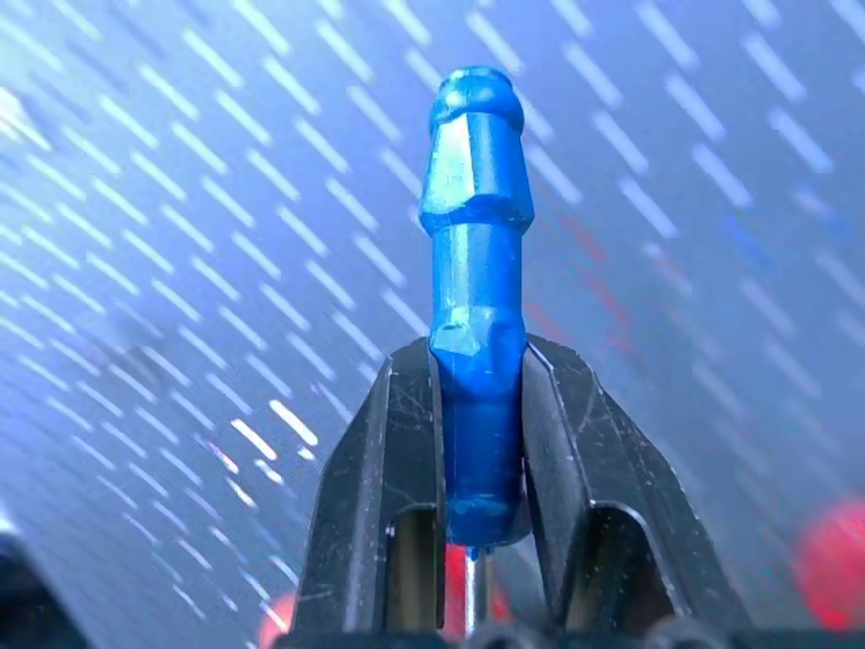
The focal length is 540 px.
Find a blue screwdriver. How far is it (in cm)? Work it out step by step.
Pixel: (473, 272)
Opposite edges: (431, 349), (523, 349)
Span in the image = 523 − 431 = 92 px
Actual span ≈ 1.6 cm
Depth = focal length × actual span ÷ span in the image = 540 × 1.6 ÷ 92 = 9.4 cm
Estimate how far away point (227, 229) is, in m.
0.202
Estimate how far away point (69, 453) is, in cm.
24.0
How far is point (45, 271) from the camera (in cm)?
22.5
